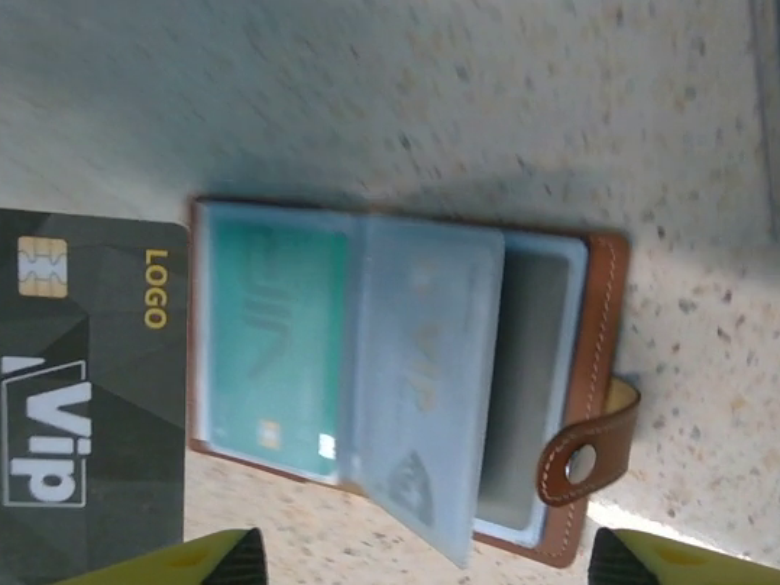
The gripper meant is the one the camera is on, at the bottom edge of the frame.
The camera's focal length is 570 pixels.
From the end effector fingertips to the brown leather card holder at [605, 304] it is 0.095 m.
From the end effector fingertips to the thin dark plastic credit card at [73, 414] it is 0.075 m.
